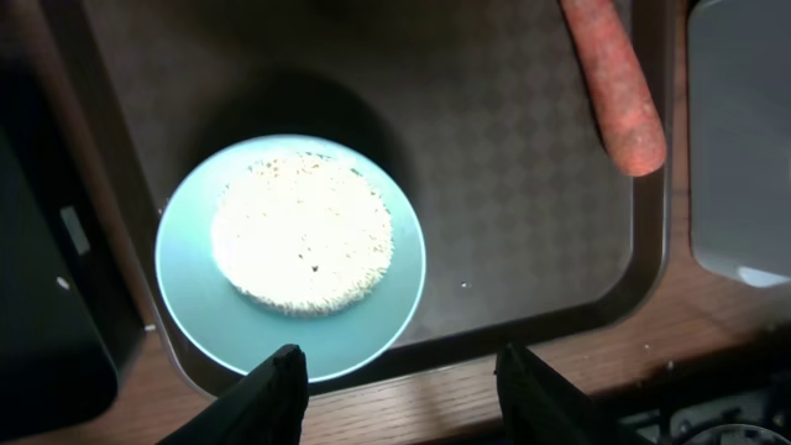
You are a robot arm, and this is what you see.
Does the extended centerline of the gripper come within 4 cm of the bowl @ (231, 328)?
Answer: No
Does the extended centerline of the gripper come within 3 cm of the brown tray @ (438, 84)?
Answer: No
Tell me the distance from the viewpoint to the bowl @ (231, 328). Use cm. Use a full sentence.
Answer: In camera coordinates, the bowl @ (231, 328) has a depth of 20.7 cm.
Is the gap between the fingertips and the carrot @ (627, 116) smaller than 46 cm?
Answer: Yes
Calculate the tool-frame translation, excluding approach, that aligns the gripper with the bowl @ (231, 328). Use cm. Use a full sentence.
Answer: The gripper should go 8.6 cm to the left and 6.8 cm down.
